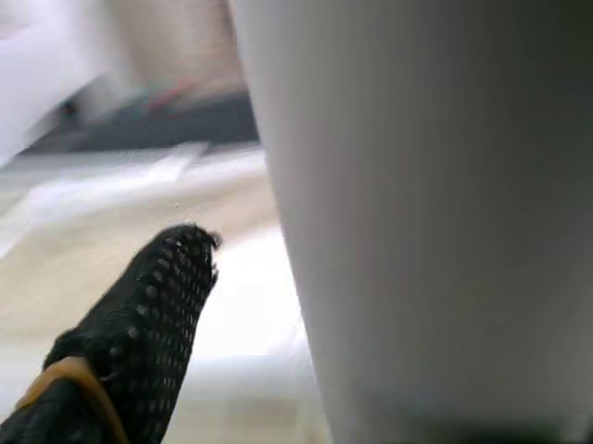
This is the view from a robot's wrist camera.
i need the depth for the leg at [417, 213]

4.0 centimeters

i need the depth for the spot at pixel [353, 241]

4.5 centimeters

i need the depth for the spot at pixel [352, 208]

4.3 centimeters

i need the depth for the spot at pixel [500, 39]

3.2 centimeters

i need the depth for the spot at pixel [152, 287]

6.7 centimeters

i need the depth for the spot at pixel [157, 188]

33.8 centimeters

